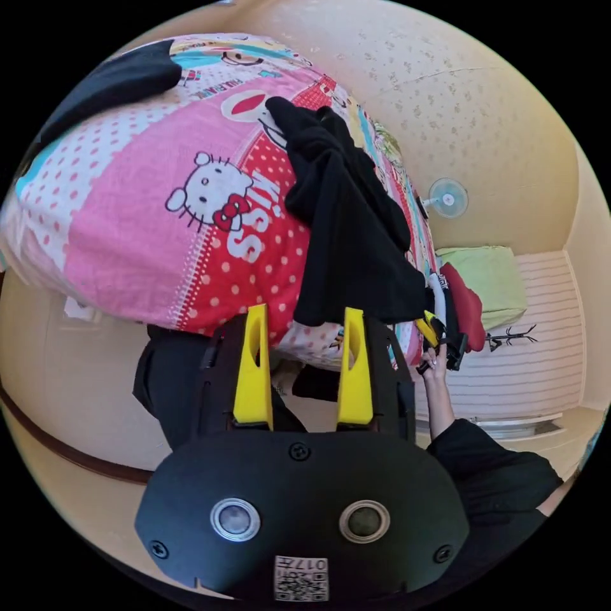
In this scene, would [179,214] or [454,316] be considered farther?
[454,316]

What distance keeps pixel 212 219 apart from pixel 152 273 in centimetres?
6.9

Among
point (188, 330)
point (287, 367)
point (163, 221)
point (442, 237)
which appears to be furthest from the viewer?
point (442, 237)

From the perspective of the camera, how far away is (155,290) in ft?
0.374

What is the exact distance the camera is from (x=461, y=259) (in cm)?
189.1

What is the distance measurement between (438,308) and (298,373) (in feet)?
2.346

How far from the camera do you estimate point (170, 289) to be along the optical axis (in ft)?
0.398

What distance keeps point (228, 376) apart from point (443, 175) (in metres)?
2.207

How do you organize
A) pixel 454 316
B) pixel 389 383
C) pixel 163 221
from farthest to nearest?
pixel 454 316
pixel 163 221
pixel 389 383

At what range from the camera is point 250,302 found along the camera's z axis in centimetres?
16.7

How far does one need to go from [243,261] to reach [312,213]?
4.09 inches

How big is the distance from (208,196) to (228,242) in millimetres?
49

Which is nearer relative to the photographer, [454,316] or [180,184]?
[180,184]

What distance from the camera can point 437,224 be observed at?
69.60 inches

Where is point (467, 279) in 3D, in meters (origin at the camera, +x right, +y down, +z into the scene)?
(2.101, -0.428, 1.795)

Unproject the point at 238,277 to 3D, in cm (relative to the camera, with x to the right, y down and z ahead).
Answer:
(-6.5, -3.1, 15.5)

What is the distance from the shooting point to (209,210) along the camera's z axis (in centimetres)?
12.9

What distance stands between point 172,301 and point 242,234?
0.288 ft

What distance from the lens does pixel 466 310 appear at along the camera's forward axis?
57.6 centimetres

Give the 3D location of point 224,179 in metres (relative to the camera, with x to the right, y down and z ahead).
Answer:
(-0.085, -0.131, 0.137)

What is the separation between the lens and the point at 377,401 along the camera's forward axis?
0.219ft

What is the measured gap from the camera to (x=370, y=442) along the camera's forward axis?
1.86 inches

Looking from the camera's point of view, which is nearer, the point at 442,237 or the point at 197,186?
the point at 197,186
